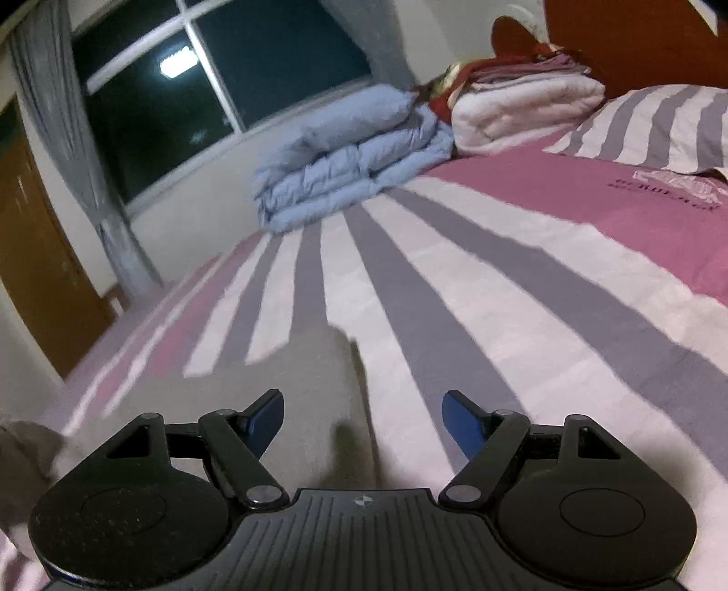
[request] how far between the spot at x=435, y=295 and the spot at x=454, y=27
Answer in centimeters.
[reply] approx. 178.2 centimeters
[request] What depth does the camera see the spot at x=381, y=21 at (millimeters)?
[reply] approx. 1260 millimeters
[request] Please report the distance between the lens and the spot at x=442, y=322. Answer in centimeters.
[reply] approx. 25.6 centimeters
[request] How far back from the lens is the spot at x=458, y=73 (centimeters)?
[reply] approx. 70.3 centimeters
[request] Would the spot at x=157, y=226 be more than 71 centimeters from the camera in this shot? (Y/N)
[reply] Y
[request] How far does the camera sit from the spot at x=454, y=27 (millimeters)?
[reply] approx. 1242 millimeters
